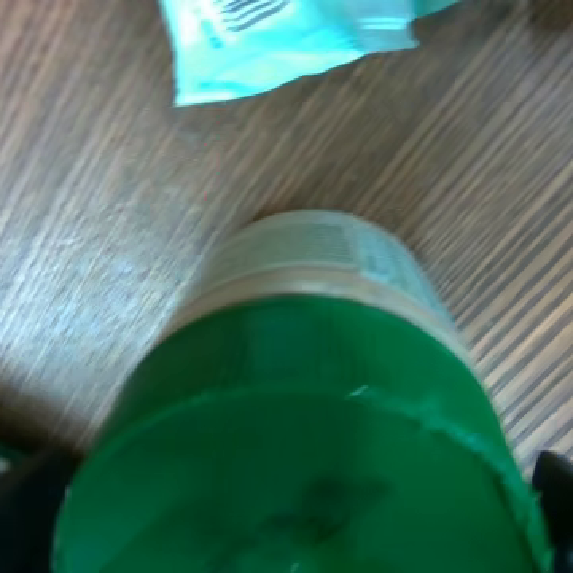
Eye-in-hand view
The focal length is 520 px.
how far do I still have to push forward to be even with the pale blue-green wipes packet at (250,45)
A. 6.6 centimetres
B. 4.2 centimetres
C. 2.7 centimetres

B. 4.2 centimetres

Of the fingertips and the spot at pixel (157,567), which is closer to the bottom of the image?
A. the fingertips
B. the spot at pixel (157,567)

B. the spot at pixel (157,567)

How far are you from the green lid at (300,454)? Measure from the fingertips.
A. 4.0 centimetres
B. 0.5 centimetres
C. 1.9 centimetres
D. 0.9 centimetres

A. 4.0 centimetres

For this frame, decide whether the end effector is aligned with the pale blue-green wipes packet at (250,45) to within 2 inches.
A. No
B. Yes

A. No

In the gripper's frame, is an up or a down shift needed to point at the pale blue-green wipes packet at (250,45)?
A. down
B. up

B. up

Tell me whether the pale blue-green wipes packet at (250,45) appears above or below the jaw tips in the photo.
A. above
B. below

A. above

